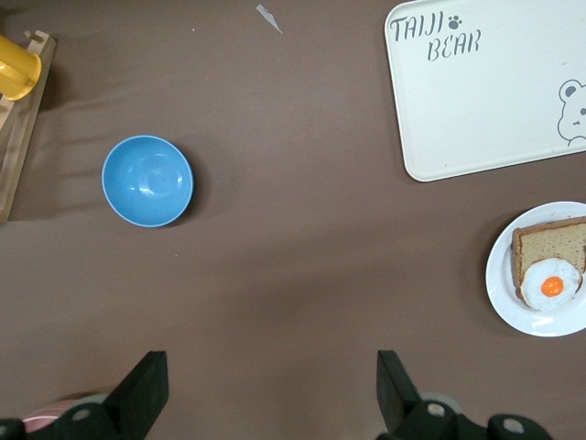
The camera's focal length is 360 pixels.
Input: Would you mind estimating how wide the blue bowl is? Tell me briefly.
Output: About 13.6cm.
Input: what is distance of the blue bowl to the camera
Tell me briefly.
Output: It's 55.9cm away.
